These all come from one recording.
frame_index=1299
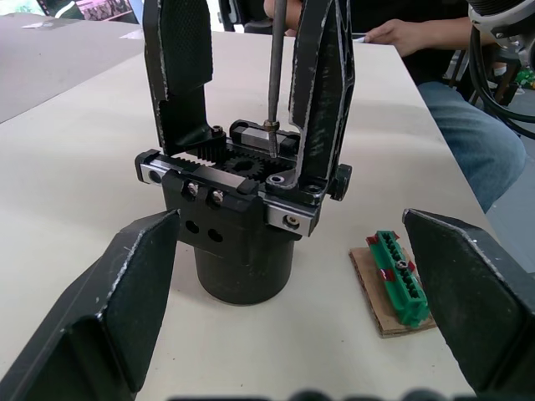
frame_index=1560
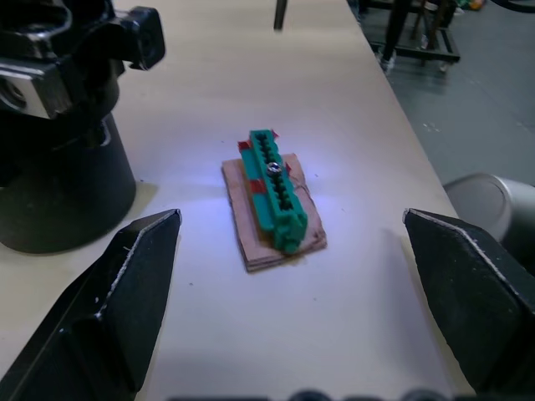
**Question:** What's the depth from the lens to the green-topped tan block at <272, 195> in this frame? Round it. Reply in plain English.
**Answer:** That's 10 cm.

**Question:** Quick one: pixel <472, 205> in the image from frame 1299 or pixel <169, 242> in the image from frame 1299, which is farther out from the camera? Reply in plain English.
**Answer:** The more distant is pixel <472, 205> in the image from frame 1299.

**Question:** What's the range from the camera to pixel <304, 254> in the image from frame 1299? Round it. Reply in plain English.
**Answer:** It's roughly 17 cm from the lens.

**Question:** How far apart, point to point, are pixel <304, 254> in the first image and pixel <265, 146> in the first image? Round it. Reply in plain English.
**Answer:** 6 cm or so.

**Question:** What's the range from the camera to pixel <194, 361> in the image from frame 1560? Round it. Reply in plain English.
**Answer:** 8 cm, roughly.

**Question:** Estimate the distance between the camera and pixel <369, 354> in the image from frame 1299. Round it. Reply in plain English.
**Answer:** I'd say 13 cm.

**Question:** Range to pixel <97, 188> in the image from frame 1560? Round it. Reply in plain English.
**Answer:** Its depth is about 10 cm.

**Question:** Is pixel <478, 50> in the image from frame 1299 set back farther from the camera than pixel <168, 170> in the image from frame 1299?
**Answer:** yes

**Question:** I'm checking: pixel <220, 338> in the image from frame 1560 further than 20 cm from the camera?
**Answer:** no

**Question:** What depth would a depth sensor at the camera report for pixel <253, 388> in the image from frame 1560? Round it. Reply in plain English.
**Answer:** Roughly 8 cm.

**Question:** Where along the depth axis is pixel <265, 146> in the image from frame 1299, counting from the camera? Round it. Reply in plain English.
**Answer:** 14 cm, roughly.

